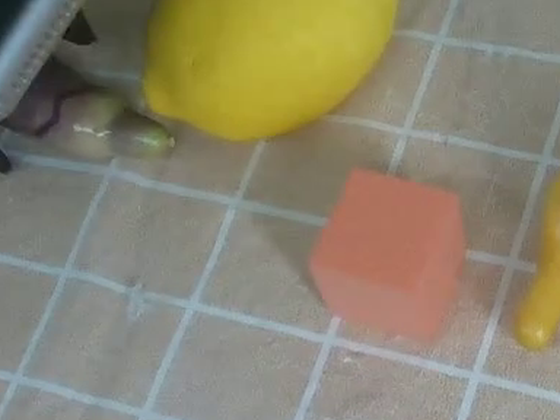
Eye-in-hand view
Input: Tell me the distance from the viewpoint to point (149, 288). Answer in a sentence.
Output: The scene depth at point (149, 288) is 440 mm.
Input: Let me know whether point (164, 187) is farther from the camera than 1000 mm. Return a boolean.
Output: False
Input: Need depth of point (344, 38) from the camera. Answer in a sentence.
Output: Measured from the camera, point (344, 38) is 418 mm away.
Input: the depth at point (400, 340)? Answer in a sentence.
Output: The range from the camera to point (400, 340) is 409 mm.
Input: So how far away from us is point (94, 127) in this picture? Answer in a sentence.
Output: The range from the camera to point (94, 127) is 450 mm.
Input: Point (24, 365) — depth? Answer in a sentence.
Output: The camera is separated from point (24, 365) by 436 mm.
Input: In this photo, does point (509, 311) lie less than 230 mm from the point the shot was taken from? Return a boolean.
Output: False
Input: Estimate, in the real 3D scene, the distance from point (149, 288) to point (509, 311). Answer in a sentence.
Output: As the crow flies, point (149, 288) to point (509, 311) is 120 mm.
